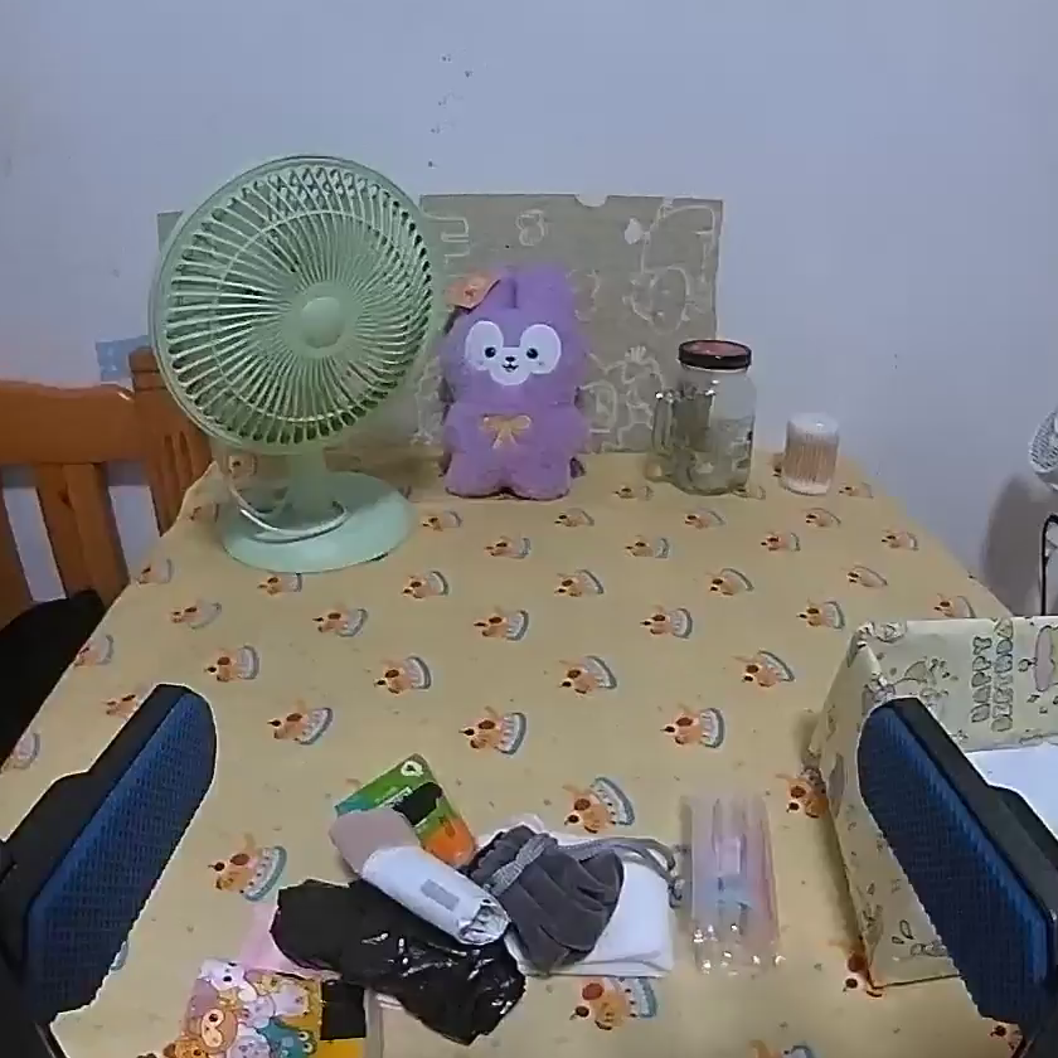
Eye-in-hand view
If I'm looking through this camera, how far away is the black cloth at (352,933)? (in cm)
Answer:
~26.0 cm.
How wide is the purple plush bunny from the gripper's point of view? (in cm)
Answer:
~12.5 cm.
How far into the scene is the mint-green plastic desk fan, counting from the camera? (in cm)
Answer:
~49.1 cm.
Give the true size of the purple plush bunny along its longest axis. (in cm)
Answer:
~22.4 cm.
